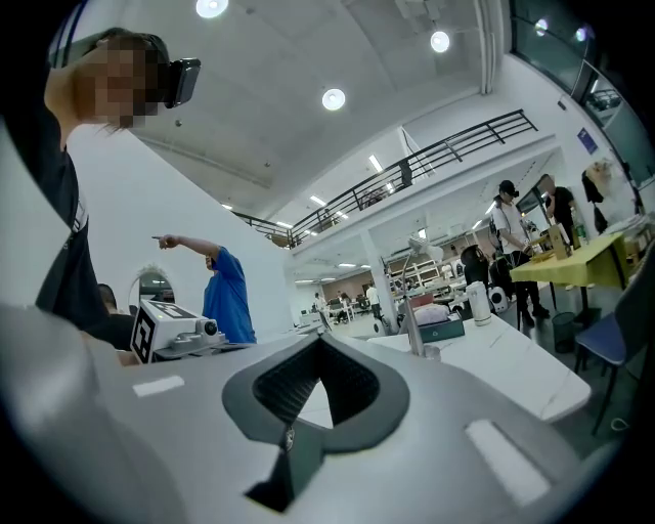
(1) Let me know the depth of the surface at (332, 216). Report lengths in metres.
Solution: About 4.32 m from the camera.
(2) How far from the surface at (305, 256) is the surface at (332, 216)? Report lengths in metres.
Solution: Somewhere around 1.40 m.
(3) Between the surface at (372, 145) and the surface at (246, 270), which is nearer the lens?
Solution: Pretty sure it's the surface at (246, 270).
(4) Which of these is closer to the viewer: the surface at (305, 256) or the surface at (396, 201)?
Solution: The surface at (396, 201) is closer to the camera.
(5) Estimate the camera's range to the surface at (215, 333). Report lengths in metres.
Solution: Approximately 0.15 m.
